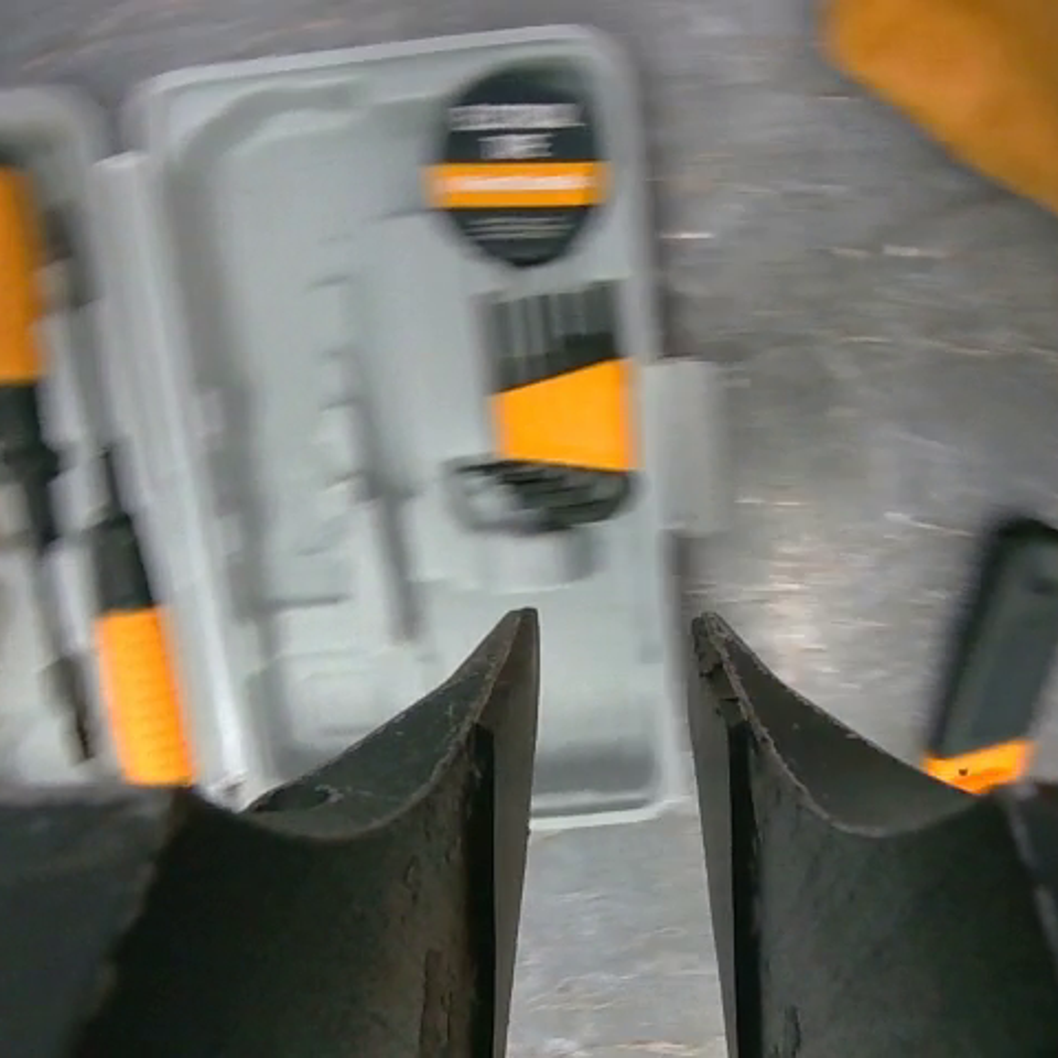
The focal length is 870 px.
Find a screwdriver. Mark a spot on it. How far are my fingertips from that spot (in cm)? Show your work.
Where the fingertips would meet: pixel (612, 634), depth ≈ 14.9 cm
Screwdriver: pixel (131, 638), depth ≈ 23.1 cm
Ahead = object depth - fingertip depth = 23.1 - 14.9 = 8.2 cm
Right of the fingertips ≈ -13.1 cm
Down from the fingertips ≈ 1.1 cm
Total distance = sqrt(ahead^2 + right^2 + down^2) = sqrt(8.2^2 + (-13.1)^2 + 1.1^2) = 15.5 cm
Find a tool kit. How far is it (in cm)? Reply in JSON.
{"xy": [311, 395], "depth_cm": 23.2}
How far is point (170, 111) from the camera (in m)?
0.211
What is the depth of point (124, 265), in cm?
21.5
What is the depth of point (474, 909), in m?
0.086
